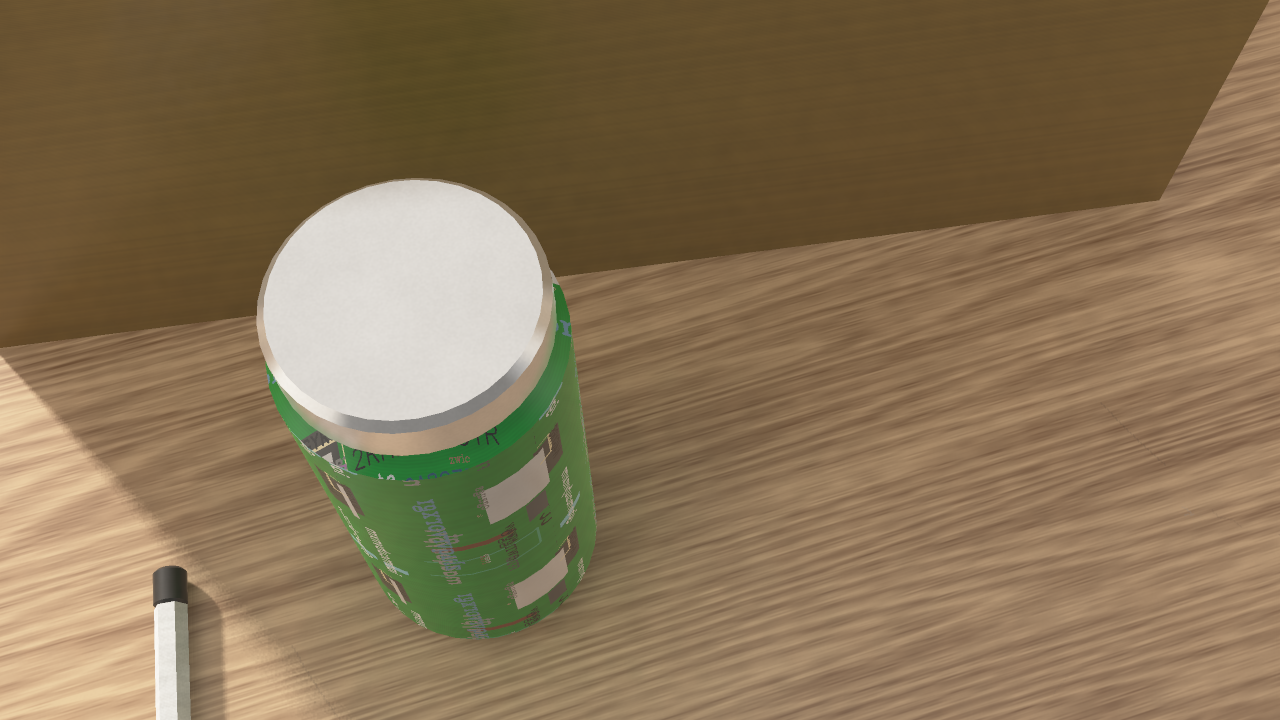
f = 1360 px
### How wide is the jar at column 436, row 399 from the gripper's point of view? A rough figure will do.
Around 6 cm

